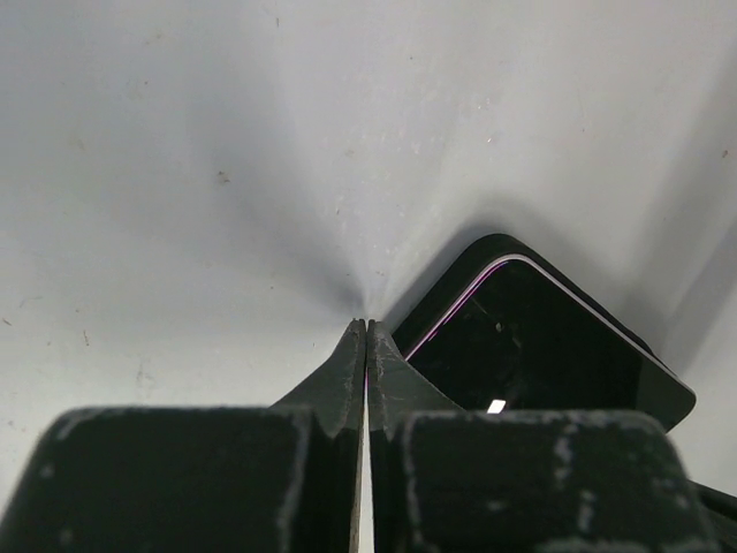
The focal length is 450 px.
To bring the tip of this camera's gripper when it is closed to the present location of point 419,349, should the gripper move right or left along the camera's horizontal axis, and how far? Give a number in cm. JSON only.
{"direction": "right", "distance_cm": 1.9}

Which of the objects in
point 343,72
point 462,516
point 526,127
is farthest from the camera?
point 526,127

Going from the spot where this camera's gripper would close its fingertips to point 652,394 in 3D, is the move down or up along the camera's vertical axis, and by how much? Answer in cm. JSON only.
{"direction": "down", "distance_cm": 3.6}

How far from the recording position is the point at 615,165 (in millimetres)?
155

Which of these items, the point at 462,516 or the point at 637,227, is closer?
the point at 462,516

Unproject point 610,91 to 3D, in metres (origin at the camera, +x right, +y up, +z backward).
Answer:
(0.078, 0.058, -0.142)

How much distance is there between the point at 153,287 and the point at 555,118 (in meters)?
0.134

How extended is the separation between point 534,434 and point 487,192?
0.404 ft

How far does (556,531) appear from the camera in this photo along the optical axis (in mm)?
29

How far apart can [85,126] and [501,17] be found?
0.368 ft

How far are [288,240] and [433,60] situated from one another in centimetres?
6.5

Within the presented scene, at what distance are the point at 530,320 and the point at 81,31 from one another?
15.3cm

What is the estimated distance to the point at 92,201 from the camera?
0.384ft

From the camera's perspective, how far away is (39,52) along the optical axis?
0.101 meters

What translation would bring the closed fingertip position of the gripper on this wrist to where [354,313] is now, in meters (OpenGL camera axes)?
(-0.003, 0.004, -0.005)

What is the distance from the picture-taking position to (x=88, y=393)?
14.2 centimetres

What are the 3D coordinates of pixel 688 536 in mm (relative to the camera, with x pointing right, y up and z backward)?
(21, -17, -29)

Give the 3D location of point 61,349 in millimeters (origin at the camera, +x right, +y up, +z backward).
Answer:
(-91, -22, -133)

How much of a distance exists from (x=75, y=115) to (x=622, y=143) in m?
0.163

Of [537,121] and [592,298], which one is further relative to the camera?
[592,298]

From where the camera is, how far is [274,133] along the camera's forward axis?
0.121 meters

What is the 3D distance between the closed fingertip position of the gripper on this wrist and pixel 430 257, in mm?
33

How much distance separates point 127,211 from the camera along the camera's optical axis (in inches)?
4.74

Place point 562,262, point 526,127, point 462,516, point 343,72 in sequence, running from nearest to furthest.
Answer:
point 462,516 < point 343,72 < point 526,127 < point 562,262

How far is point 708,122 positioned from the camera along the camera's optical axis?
15.7cm

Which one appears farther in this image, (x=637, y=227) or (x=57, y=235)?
(x=637, y=227)

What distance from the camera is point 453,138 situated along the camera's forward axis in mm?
135
